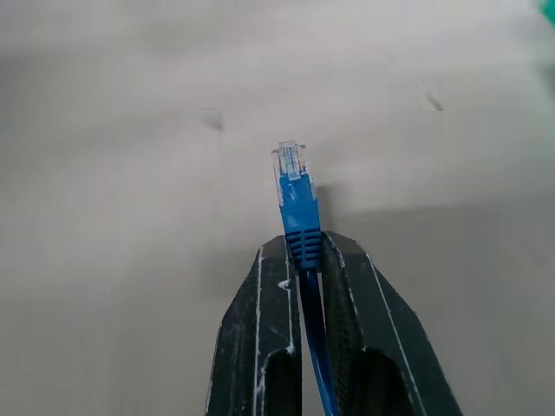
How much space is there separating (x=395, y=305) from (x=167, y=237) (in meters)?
0.076

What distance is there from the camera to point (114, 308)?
4.04 inches

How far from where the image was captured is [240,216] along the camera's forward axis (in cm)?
11.5

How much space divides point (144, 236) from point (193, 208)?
0.061ft

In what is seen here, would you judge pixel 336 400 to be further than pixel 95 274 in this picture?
No

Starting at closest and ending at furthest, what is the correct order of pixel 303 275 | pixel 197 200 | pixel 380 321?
pixel 380 321, pixel 303 275, pixel 197 200

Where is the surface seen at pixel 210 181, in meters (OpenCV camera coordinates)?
(-0.022, -0.010, 0.123)

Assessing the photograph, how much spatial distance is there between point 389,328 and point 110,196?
0.104 metres

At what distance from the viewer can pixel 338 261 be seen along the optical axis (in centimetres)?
7.7

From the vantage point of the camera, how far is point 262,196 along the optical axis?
4.65 inches

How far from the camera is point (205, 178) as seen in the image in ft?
0.405

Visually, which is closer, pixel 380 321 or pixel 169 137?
pixel 380 321

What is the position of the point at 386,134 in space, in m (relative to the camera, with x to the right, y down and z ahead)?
(0.042, -0.028, 0.128)

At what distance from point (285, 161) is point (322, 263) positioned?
32mm

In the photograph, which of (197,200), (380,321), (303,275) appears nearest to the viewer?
(380,321)

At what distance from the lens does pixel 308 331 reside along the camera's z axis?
0.284 ft

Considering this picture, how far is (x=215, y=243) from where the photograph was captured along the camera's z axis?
11.1 centimetres

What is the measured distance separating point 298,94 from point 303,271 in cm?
8.0

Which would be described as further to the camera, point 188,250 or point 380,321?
point 188,250

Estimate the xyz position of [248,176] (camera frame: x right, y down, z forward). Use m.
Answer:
(-0.009, -0.011, 0.123)

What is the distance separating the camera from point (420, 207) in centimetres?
11.2

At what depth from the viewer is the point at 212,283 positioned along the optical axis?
0.342 ft
